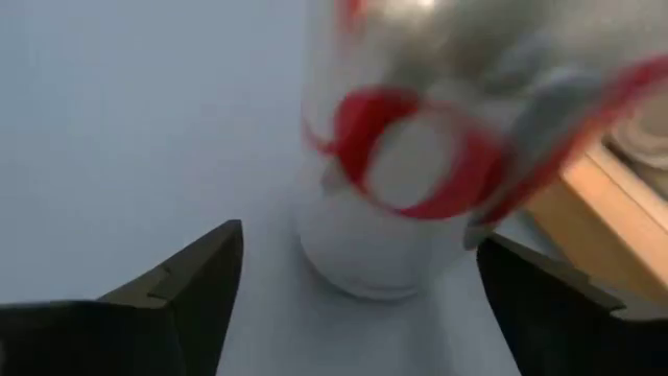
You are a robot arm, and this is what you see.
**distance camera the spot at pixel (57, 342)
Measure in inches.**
1.4

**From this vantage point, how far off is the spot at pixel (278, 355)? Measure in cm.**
10.8

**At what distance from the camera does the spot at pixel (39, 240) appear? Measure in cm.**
11.7

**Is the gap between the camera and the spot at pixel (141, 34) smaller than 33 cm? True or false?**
True

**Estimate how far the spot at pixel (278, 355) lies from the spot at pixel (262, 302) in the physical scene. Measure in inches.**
0.7

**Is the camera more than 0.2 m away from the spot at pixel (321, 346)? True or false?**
False

